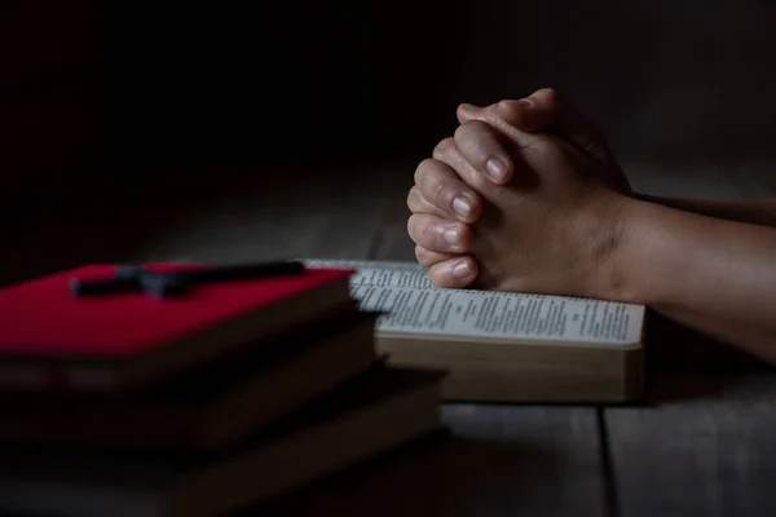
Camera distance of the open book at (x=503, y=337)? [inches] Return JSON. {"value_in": 38.1}
